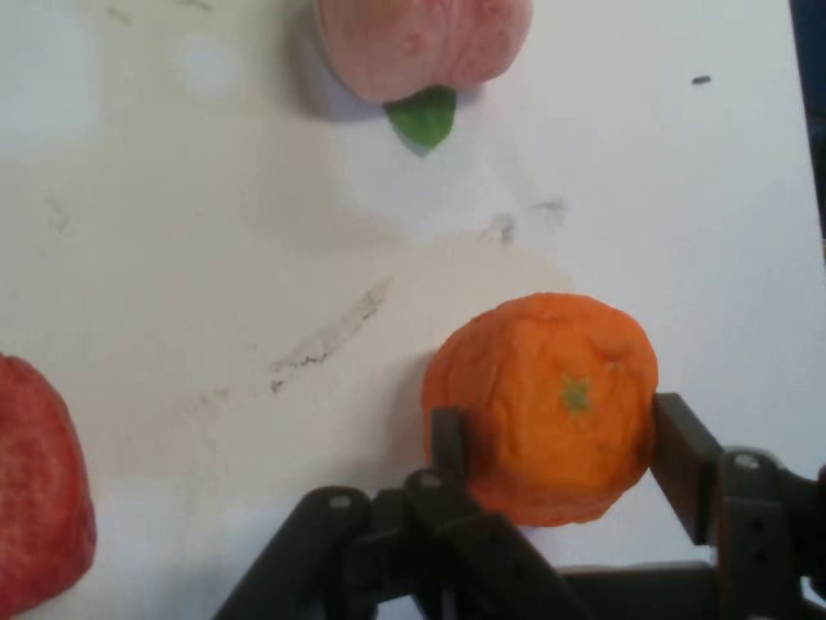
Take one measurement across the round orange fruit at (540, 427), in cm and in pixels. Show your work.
Actual size ≈ 5.5 cm
Edge pixels: (540, 293), (540, 525)
Apparent size = 525 - 293 = 232 px
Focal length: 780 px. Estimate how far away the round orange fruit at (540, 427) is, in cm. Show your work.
Distance = focal length × actual size / apparent size = 780 × 5.5 / 232 = 18.5 cm
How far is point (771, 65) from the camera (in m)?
0.320
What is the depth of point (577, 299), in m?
0.190
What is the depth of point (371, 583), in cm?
12.7
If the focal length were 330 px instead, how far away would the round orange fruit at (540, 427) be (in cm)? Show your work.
Distance = focal length × actual size / apparent size = 330 × 5.5 / 232 = 7.8 cm
